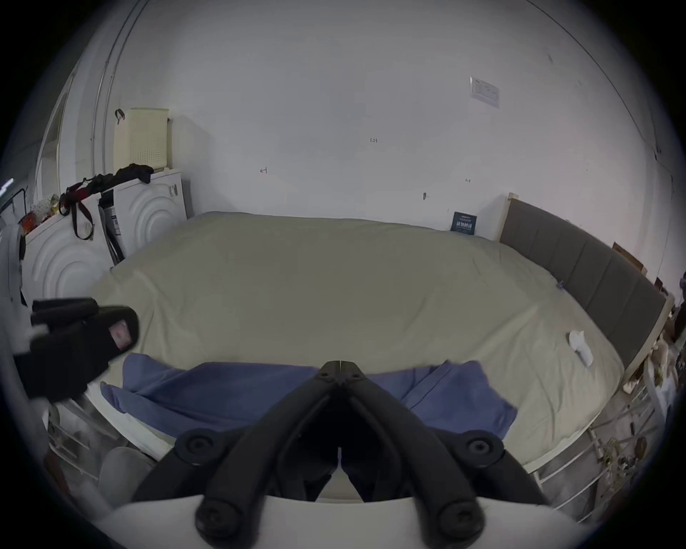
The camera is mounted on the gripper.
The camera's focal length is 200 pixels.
point (441, 342) range from camera: 14.7 in.
point (483, 415) range from camera: 7.2 in.
point (460, 318) range from camera: 17.2 in.
point (274, 366) range from camera: 11.6 in.
point (302, 208) range from camera: 46.3 in.
point (262, 197) range from camera: 45.3 in.
